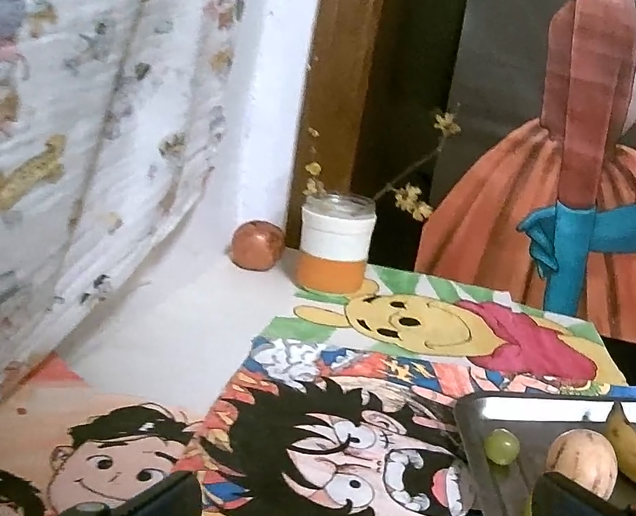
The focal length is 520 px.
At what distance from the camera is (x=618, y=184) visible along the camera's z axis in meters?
0.789

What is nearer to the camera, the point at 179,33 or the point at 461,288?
the point at 179,33

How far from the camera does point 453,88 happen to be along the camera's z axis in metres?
0.817

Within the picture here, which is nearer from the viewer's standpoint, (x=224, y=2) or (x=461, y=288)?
(x=224, y=2)

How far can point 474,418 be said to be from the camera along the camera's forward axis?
0.373 meters

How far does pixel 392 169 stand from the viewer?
0.877m

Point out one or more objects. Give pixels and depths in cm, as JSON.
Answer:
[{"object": "large painting", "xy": [606, 110], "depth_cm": 76.3}, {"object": "reddish round fruit", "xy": [257, 245], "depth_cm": 63.3}, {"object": "tray", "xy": [477, 460], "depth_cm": 31.1}]

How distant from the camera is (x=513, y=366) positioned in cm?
46.7

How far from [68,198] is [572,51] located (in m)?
0.791

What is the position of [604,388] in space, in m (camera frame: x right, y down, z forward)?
(0.260, 0.111, 0.410)

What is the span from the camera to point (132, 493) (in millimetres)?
262

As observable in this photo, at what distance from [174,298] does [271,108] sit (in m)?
0.292

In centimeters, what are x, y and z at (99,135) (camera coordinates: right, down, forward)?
(-15.5, -9.2, 34.0)

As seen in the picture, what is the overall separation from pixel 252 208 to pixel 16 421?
46.6cm

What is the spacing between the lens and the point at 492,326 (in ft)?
1.870

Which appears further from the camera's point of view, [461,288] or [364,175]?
[364,175]

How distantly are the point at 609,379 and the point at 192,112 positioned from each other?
0.497 meters

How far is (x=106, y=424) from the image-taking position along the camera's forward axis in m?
0.320
